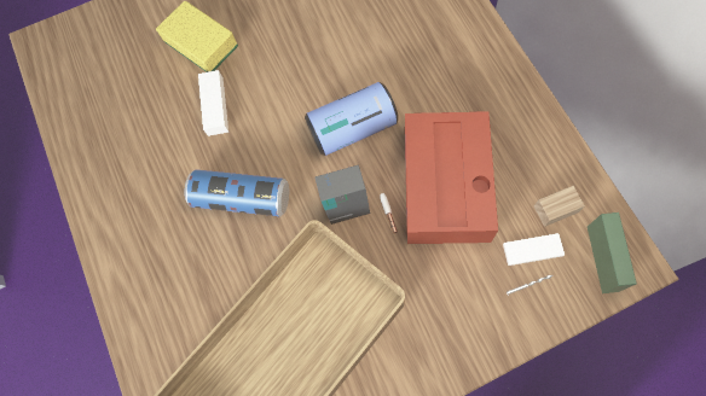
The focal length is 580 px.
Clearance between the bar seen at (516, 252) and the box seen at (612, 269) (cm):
4.1
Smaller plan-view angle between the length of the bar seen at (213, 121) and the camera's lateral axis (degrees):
80
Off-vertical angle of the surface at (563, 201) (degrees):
90
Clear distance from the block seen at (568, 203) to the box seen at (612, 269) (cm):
2.2
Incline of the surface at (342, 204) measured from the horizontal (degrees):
90
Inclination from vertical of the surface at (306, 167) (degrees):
90
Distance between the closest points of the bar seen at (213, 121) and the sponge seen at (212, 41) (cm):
1.0
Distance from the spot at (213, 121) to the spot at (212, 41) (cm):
12.8
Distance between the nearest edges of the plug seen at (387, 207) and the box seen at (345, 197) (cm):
1.9
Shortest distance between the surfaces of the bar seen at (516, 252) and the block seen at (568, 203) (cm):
1.4
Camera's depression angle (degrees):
71
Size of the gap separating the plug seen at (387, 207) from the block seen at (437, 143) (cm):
1.3
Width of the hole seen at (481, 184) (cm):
2.4
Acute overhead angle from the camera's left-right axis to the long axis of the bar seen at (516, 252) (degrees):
9
